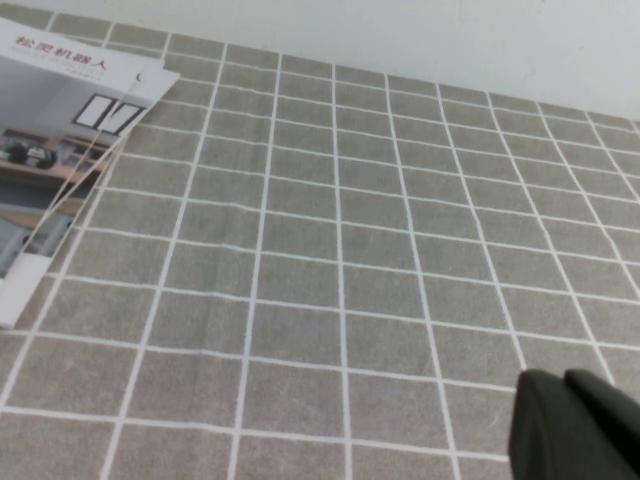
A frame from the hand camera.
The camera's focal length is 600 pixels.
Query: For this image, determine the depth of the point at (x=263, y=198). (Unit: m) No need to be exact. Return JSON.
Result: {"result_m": 0.33}
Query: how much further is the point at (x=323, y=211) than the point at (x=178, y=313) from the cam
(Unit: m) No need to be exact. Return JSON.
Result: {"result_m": 0.07}
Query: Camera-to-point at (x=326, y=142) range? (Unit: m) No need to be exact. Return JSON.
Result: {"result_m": 0.39}
